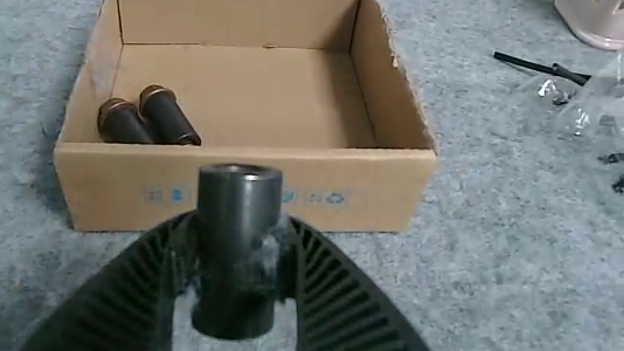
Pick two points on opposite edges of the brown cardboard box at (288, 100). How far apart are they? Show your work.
Actual size ≈ 15.2 cm
Opposite edges: (70, 100), (415, 101)
Size in pixels = √((415 − 70)² + (101 − 100)²) = 345 px
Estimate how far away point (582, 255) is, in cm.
24.4
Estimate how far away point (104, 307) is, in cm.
9.1
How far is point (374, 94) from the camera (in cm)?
29.4
